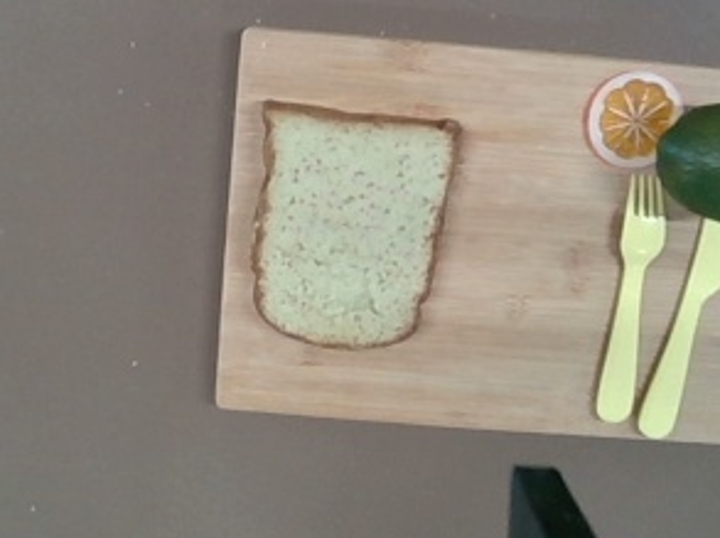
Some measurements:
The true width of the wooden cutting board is 236 millimeters.
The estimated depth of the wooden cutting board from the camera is 592 millimeters.
